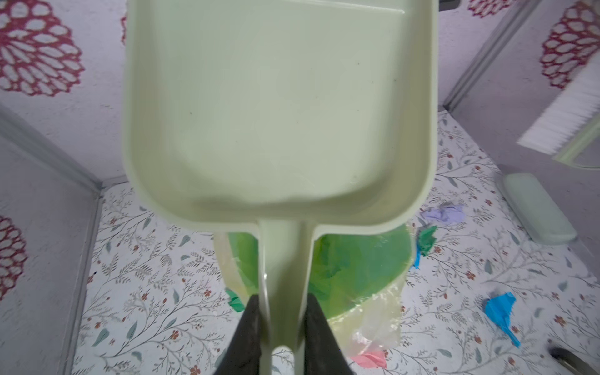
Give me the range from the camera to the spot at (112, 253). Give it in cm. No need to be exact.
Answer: Roughly 51 cm
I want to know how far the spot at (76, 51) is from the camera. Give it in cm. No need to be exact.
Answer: Roughly 38 cm
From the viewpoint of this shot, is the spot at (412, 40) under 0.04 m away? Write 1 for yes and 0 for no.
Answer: 0
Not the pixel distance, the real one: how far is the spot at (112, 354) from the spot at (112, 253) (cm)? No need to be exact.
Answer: Roughly 20 cm
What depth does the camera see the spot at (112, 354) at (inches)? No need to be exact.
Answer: Roughly 16 in
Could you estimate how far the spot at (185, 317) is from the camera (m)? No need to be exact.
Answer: Roughly 0.44 m
